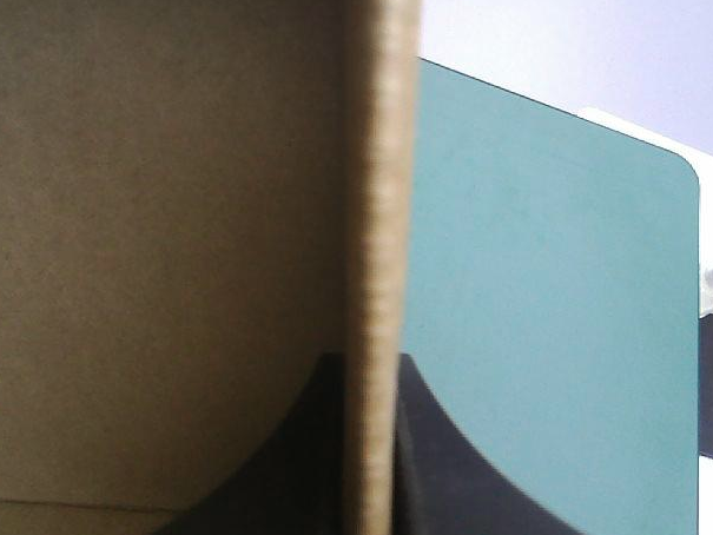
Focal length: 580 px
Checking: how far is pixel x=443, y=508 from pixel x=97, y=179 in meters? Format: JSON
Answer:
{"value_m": 0.100}
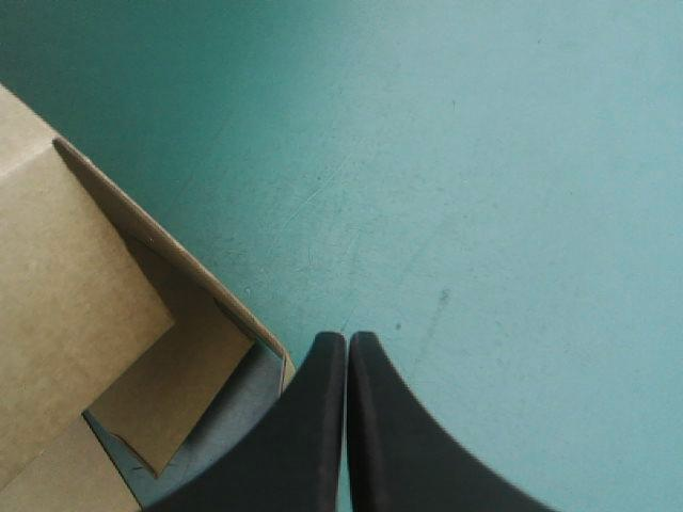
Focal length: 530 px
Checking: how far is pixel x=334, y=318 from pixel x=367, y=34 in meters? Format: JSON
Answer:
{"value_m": 0.215}
